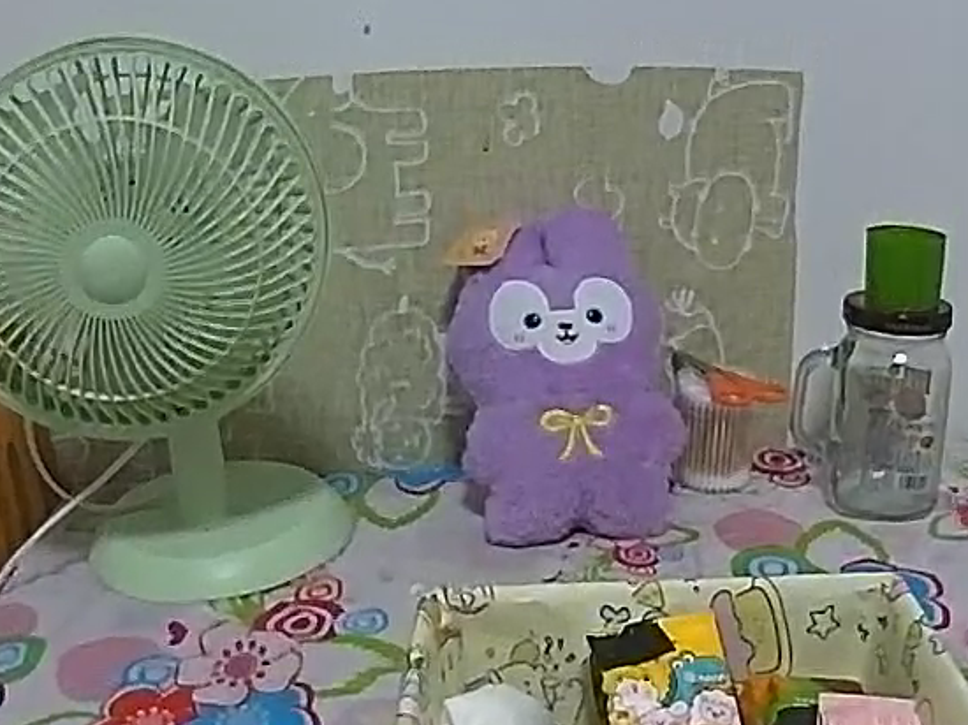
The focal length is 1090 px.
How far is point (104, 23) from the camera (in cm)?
64.8
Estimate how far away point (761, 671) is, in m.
0.431
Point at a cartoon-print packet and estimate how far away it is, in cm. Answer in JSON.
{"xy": [673, 711], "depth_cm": 38.3}
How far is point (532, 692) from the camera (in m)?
0.433
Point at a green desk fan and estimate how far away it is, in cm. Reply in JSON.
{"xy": [136, 298], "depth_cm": 49.9}
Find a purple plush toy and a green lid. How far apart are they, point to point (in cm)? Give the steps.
Purple plush toy: at (567, 386), depth ≈ 66.2 cm
Green lid: at (907, 270), depth ≈ 63.9 cm
Gap across the image ≈ 22.4 cm
Depth gap = 66.2 − 63.9 = 2.3 cm
Distance = √(gap across the image² + depth gap²) = √(22.4² + 2.3²) = 22.5 cm
